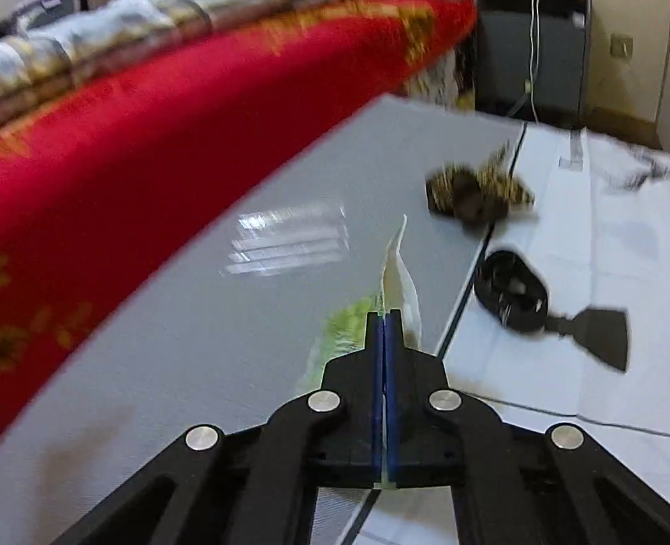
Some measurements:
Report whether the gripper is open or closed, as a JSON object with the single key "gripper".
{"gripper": "closed"}
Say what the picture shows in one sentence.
The picture shows a robot gripper above a grey and white floor scattered with a few small items, beside a red patterned cloth.
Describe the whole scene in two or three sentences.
A black gripper reaches over a floor that is grey on the left and white on the right, with a dark line between the two areas. A green and white item lies by the gripper's tips, with a clear shiny piece, a crumpled dark and yellowish item and a coiled black strap-like object further off. Red fabric with gold patterns hangs along the left side, and a dark panel and a wall socket are in the background.
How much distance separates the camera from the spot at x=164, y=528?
0.050 m
